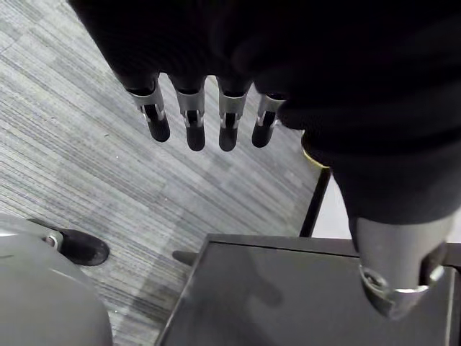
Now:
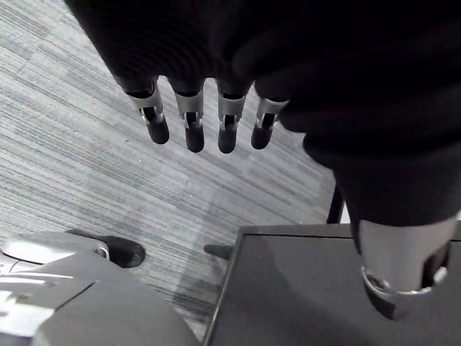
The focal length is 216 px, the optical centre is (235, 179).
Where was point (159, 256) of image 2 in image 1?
[124, 257]
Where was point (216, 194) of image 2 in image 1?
[192, 201]
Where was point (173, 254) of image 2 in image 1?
[139, 256]
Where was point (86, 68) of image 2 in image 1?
[76, 59]
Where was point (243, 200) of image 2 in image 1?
[218, 210]
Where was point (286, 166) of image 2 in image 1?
[264, 181]
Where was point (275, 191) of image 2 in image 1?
[251, 204]
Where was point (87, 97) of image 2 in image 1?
[72, 86]
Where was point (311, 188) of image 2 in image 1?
[286, 205]
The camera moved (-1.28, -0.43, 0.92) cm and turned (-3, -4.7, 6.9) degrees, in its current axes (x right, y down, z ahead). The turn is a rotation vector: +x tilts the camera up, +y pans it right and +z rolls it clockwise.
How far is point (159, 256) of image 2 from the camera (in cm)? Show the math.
Same point in image 1: (124, 257)
Lens distortion: small
Corrected for the turn = (124, 257) rotated by (3, 4.7, -6.9) degrees = (156, 253)
Shift in x = 156 - 159 = -3 px, too small to triangulate
Depth ≈ 58.0 cm
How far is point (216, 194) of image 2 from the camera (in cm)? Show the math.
Same point in image 1: (192, 201)
Lens distortion: small
Corrected for the turn = (192, 201) rotated by (3, 4.7, -6.9) degrees = (212, 193)
Shift in x = 212 - 216 = -4 px, too small to triangulate
Depth ≈ 66.7 cm
